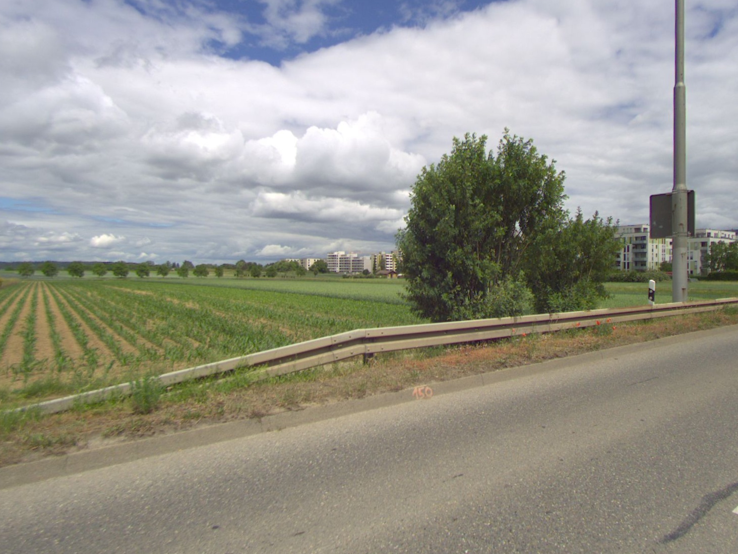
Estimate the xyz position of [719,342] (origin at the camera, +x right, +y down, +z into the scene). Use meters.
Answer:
(7.07, 1.28, 9.61)

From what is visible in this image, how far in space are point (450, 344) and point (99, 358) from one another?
10690 mm

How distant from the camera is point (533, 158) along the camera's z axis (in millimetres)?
8227

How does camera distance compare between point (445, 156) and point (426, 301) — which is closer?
point (445, 156)

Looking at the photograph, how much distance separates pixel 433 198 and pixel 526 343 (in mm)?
2635

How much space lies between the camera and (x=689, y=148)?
1302 centimetres

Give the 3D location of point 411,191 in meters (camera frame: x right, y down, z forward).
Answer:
(0.72, -1.35, 8.18)

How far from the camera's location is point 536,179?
8163mm

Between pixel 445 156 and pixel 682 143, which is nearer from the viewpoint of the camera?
pixel 445 156

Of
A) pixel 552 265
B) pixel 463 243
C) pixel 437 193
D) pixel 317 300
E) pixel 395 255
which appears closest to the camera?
pixel 437 193

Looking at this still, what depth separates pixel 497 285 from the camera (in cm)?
814

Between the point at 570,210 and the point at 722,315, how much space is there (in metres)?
6.54

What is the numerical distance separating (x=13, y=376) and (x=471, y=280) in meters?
11.5

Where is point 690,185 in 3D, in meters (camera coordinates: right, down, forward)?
(8.77, -2.40, 12.98)

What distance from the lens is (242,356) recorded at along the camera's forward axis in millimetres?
14999

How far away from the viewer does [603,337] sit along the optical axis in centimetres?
875

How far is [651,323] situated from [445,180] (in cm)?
606

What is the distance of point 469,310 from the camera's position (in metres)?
8.07

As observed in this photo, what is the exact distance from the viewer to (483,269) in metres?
8.08

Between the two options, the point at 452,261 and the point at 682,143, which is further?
the point at 682,143

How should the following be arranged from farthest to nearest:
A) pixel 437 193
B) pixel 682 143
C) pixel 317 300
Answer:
pixel 317 300 → pixel 682 143 → pixel 437 193

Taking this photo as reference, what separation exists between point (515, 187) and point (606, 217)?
309cm

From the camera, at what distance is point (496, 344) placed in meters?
7.77
